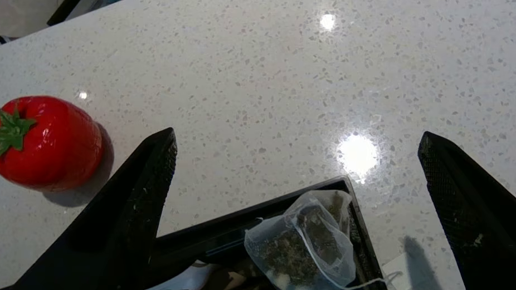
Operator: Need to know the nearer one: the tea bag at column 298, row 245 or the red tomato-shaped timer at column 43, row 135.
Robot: The tea bag
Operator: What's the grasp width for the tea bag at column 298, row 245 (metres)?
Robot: Around 0.041m
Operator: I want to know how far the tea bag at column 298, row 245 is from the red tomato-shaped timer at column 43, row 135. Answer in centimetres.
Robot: Around 20.8cm
